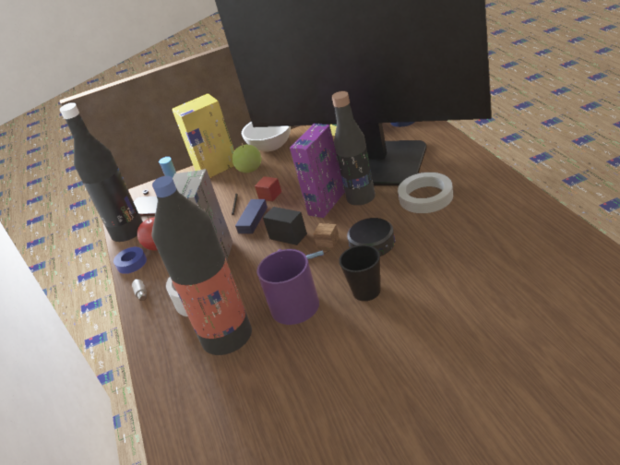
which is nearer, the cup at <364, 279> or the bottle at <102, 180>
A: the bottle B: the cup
B

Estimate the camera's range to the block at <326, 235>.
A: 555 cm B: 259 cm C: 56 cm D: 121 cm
D

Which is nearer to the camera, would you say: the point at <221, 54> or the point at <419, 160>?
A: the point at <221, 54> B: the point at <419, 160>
B

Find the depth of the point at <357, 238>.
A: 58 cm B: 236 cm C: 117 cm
C

